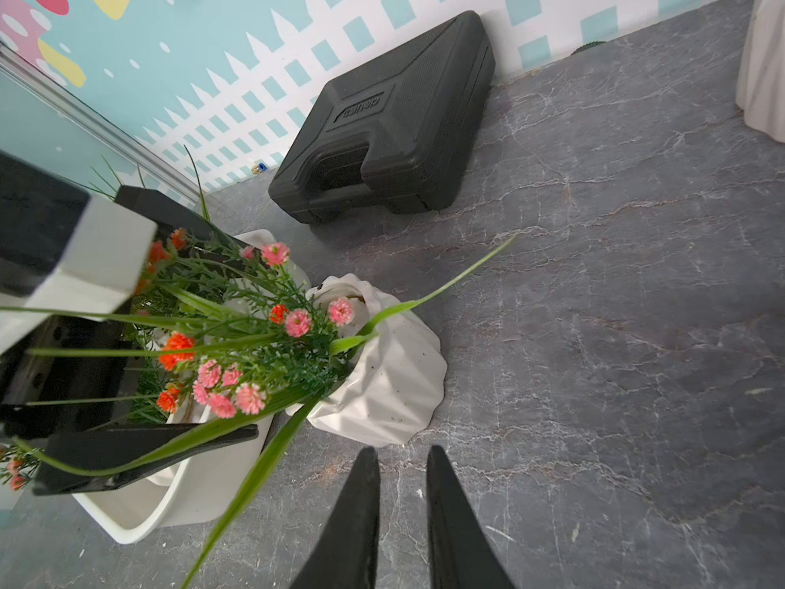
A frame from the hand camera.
In the gripper's forward direction, the gap from the tips to the potted gypsophila at (259, 346) measures 4.3 cm.
The gripper is lined up with the potted gypsophila at (259, 346) once it moves 5.8 cm to the left and 1.0 cm up.
Measured sideways from the fingers, the position of the white ribbed pot at (377, 410) is 1.6 cm to the left.
The scene depth at the white ribbed pot at (377, 410) is 18.2 cm.
